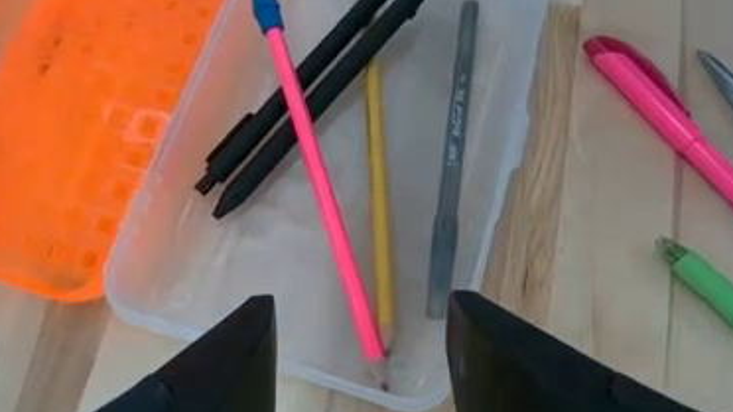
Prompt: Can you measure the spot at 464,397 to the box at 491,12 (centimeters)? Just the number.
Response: 24.6

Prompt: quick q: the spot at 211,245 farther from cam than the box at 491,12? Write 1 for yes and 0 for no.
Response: 0

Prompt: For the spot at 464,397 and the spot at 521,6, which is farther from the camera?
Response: spot at 521,6

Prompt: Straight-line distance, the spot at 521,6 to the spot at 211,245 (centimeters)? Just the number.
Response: 17.9

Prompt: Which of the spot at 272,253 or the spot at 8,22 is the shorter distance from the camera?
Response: spot at 272,253

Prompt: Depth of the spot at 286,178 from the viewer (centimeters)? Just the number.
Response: 27.8

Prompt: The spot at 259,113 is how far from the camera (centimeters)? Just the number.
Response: 27.3

